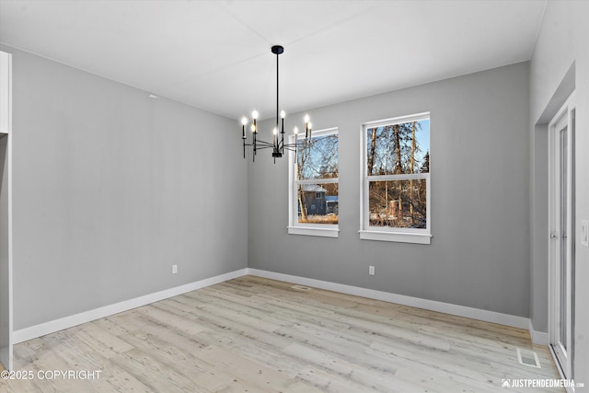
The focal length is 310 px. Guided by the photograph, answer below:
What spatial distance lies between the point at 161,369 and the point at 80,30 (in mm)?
2839

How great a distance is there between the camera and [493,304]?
3242mm

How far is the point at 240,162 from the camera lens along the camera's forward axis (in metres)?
5.32

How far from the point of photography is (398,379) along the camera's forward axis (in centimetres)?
223

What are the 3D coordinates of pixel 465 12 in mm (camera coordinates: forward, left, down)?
(2314, -1287, -1387)

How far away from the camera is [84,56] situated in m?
3.01

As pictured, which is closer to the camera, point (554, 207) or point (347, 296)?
point (554, 207)

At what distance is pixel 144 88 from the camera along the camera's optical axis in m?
3.85

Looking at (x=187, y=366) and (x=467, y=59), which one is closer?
(x=187, y=366)

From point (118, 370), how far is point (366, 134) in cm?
374

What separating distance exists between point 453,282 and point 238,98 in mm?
3521

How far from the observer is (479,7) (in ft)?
7.41

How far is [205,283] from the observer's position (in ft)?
15.3

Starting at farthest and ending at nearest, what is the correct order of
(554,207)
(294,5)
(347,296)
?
1. (347,296)
2. (554,207)
3. (294,5)

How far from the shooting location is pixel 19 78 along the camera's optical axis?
286cm

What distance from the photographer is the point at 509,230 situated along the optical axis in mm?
3166

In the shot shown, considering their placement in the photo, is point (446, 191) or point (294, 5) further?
point (446, 191)

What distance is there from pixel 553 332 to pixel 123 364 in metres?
3.59

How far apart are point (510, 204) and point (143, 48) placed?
12.9 ft

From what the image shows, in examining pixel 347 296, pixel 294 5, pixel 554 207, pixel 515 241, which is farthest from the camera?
pixel 347 296

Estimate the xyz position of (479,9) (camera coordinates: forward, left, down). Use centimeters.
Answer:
(228, -138, -139)

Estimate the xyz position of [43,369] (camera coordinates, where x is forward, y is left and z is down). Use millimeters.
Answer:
(2381, 1944, 1341)

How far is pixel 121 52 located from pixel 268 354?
10.2 ft
